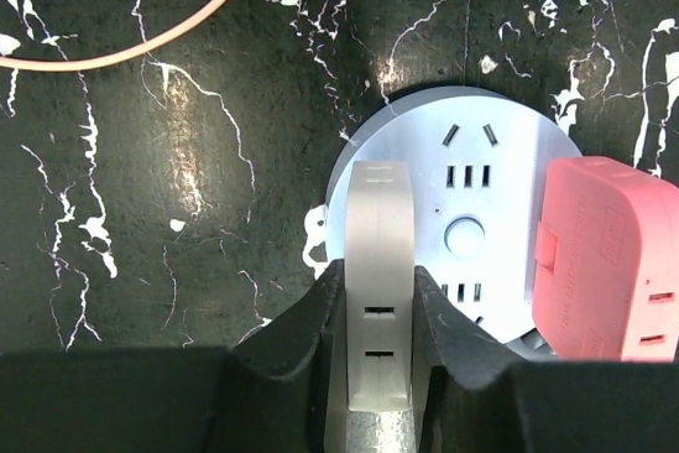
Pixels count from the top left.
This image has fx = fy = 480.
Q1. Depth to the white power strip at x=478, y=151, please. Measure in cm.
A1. About 16.4 cm

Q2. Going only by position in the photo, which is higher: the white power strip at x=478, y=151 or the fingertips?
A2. The white power strip at x=478, y=151

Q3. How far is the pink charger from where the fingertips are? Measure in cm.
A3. About 6.7 cm

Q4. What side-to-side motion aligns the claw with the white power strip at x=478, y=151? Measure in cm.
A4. 3.2 cm right

